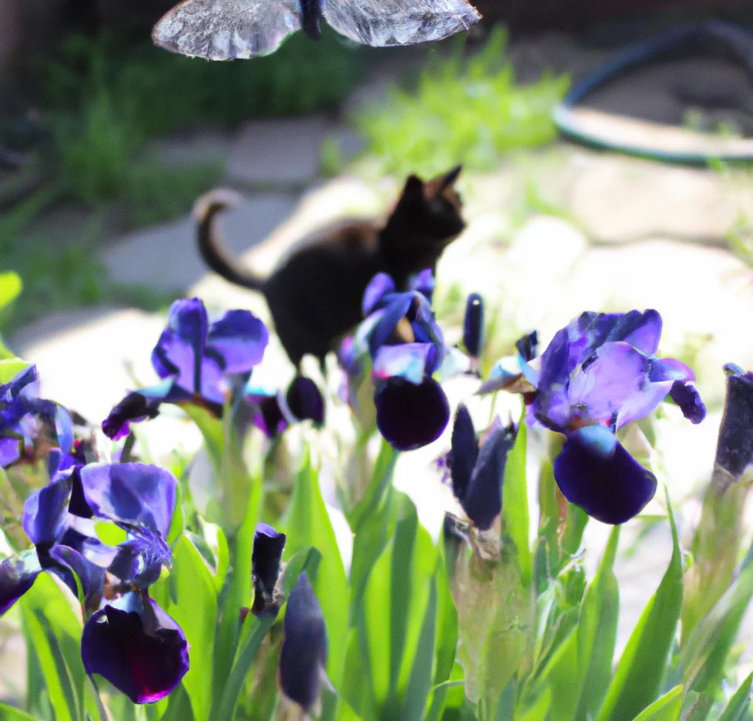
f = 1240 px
> The blurred black cat at (x=341, y=263) — depth? [m]
1.84 m
> need width of the blurred black cat at (x=341, y=263)
[m]
0.15 m
